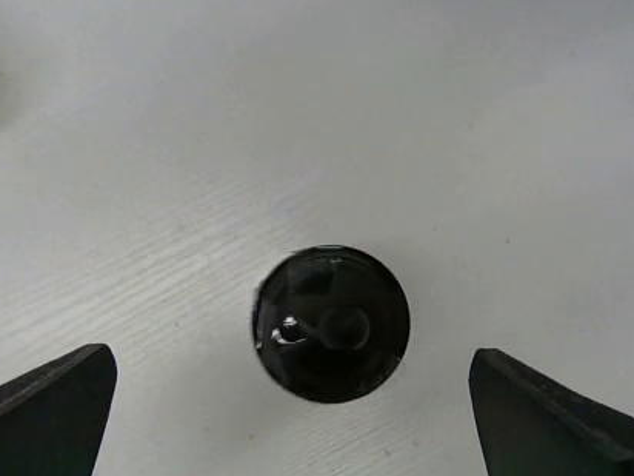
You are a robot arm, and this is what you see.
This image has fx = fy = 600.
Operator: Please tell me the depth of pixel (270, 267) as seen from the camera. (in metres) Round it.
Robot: The depth is 0.33 metres.
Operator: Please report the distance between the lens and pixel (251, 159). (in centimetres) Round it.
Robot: The depth is 34 centimetres.
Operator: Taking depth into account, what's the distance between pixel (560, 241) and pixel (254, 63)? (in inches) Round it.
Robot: The distance is about 8 inches.
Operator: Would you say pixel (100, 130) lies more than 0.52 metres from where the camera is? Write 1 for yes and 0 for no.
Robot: 0
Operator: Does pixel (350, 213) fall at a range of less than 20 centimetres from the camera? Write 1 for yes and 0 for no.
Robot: 0
